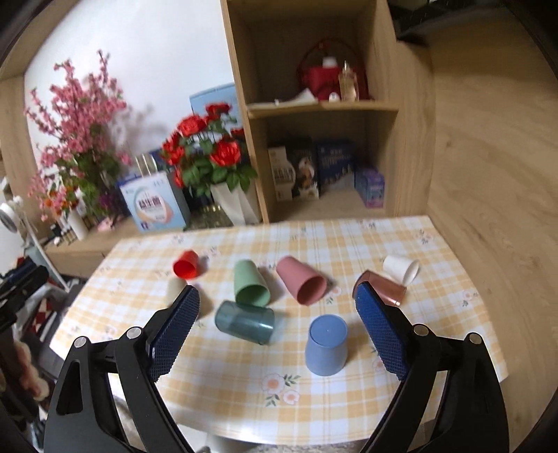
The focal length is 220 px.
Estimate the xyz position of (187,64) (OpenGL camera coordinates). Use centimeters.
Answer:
(-39.2, 74.3, -68.5)

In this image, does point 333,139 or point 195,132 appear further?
point 333,139

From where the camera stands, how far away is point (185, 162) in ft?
1.731

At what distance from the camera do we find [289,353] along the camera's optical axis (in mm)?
334

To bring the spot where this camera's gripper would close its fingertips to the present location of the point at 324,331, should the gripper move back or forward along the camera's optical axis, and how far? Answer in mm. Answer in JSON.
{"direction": "forward", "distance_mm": 128}

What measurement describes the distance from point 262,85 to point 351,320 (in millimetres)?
840

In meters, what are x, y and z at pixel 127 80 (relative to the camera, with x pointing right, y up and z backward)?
(-0.768, 0.782, -0.702)

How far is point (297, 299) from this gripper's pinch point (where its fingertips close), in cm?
28.2

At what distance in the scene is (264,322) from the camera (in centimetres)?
35.1

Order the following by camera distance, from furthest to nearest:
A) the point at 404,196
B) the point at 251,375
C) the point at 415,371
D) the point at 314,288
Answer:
the point at 404,196
the point at 314,288
the point at 251,375
the point at 415,371

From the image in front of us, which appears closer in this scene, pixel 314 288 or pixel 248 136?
pixel 314 288

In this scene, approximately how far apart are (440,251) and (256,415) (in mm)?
571

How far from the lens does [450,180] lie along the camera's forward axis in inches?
16.80

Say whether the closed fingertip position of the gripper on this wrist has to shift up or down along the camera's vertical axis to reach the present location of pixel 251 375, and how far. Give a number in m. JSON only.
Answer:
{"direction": "down", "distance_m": 0.207}

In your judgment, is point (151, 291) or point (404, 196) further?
point (404, 196)

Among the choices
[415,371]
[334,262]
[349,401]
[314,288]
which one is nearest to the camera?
[415,371]

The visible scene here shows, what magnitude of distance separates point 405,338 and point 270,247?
0.536m

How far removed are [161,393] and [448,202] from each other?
31.92 inches

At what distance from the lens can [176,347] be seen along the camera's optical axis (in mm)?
80

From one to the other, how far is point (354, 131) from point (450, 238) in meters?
0.572

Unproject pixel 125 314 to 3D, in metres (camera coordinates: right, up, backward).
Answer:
(-0.398, -0.219, -0.439)

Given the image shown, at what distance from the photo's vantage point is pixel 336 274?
0.473 metres

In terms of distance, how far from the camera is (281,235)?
633 millimetres

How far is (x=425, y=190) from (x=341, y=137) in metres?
0.421

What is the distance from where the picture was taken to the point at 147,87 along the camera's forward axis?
737 millimetres

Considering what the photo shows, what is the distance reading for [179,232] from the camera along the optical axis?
0.746m

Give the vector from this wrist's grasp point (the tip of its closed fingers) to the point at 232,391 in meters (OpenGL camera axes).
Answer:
(-0.073, -0.229, -0.153)
